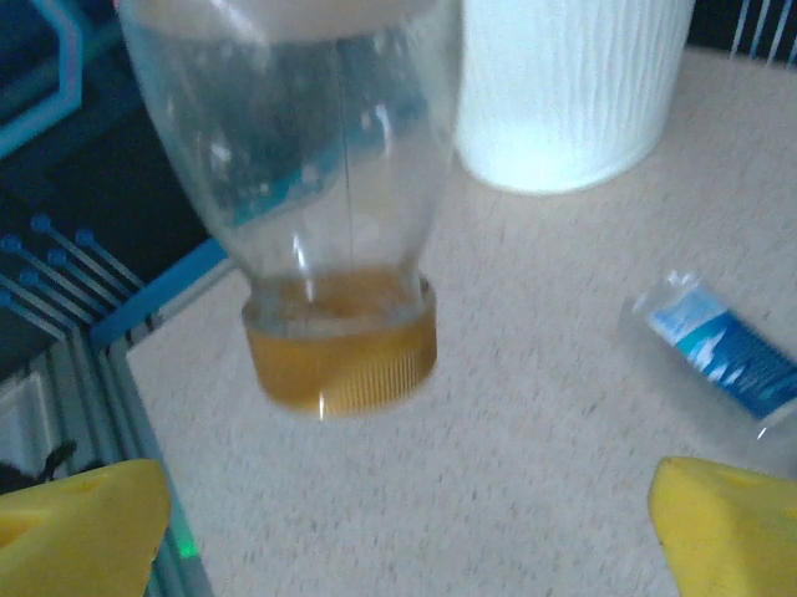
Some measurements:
**Question:** Would moving the blue-labelled bottle at (722, 361) rightward in the camera view bring it horizontally closer to the orange cap at (343, 361)?
**Answer:** no

**Question:** Which direction, right or left in the image, do you nudge the orange cap at (343, 361) to move it farther from the blue-labelled bottle at (722, 361)?
**Answer:** left

**Question:** Under the convention that brightness falls off with distance from the lens in a depth image, which object shows up more dimly, the orange cap at (343, 361) or the blue-labelled bottle at (722, 361)?
**Answer:** the blue-labelled bottle

